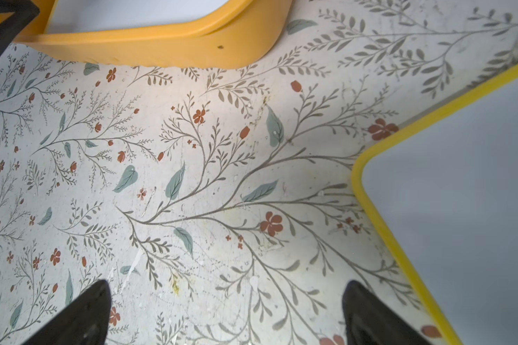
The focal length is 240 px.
EE-frame delta to the whiteboard at pixel (471, 188): right by 13 cm, then up by 2 cm, then forward by 4 cm
